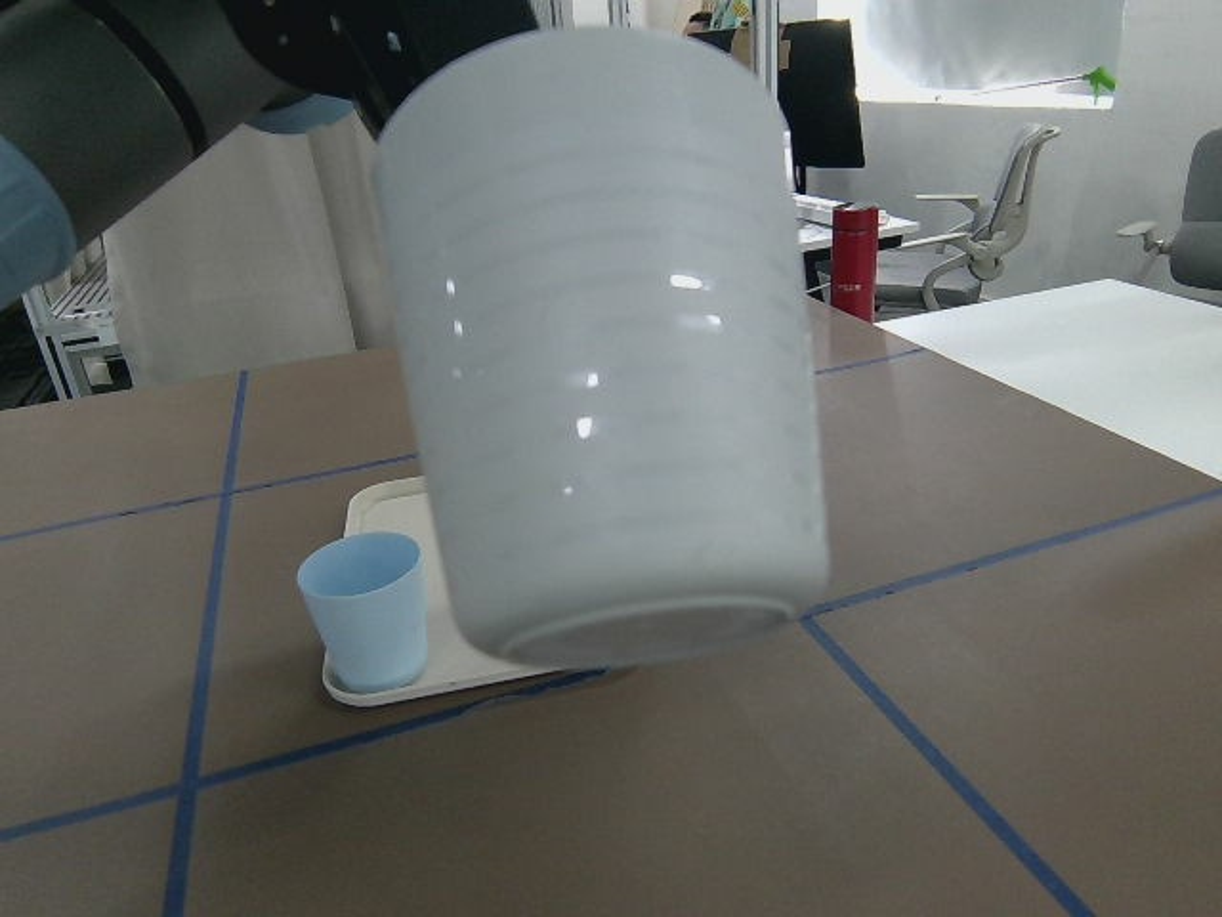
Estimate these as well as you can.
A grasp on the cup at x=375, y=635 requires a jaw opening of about 6.6 cm.
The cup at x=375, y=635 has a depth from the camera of 54.3 cm.
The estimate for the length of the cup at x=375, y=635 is 10.0 cm.
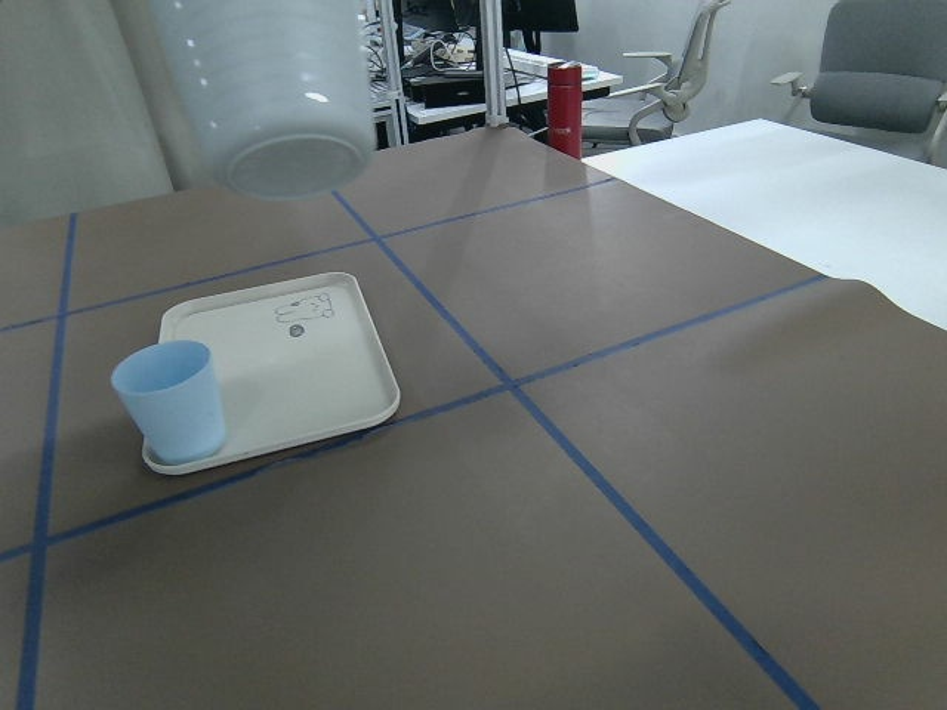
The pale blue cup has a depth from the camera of 55.5 cm.
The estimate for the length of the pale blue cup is 10.1 cm.
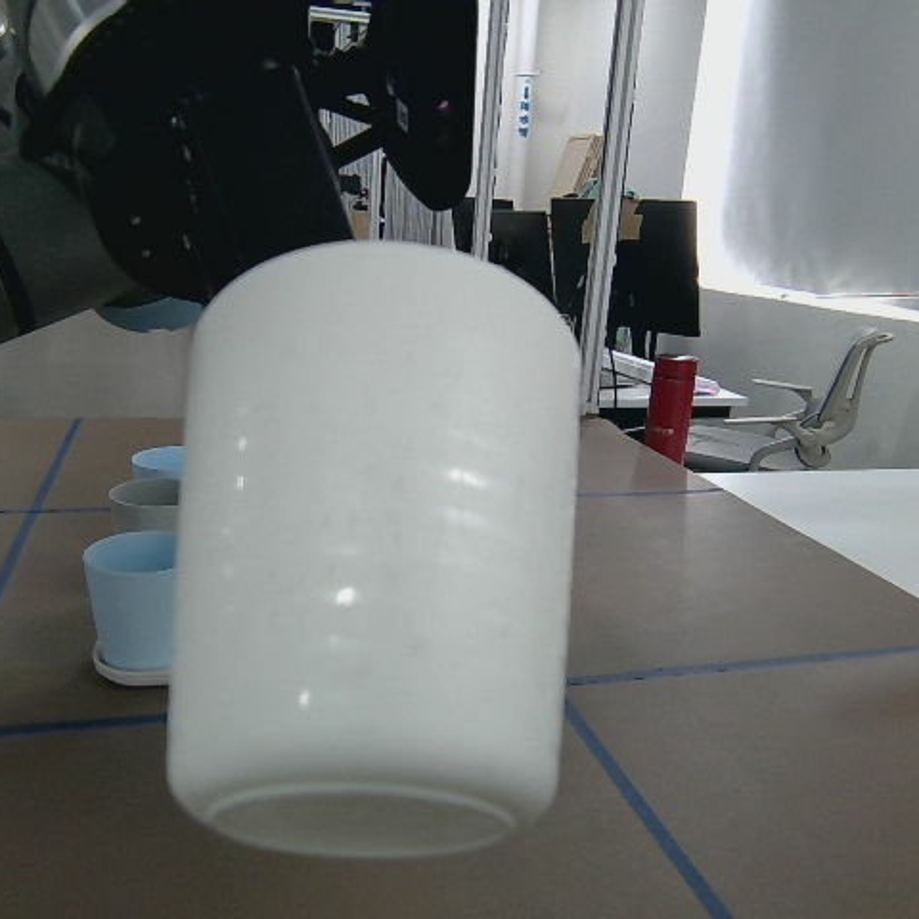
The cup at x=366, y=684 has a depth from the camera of 14.2 cm.
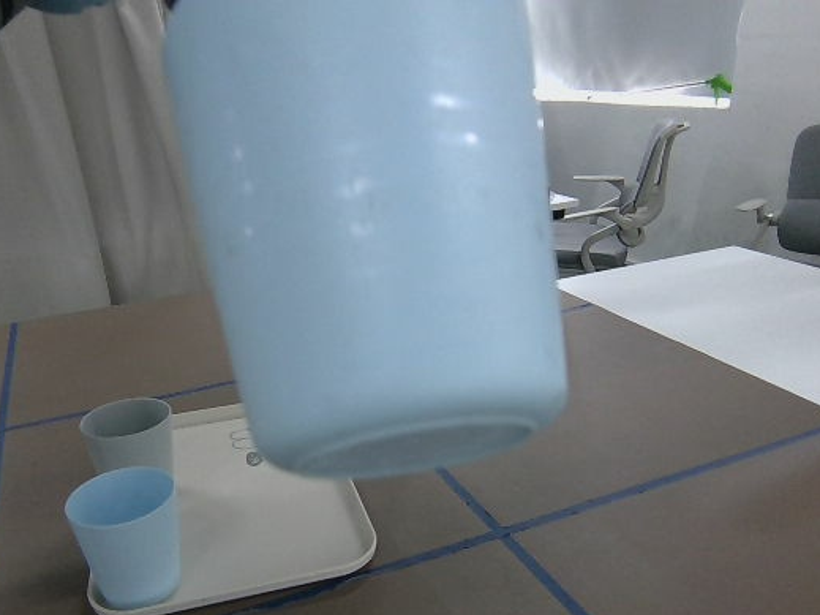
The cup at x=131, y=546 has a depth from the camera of 50.5 cm.
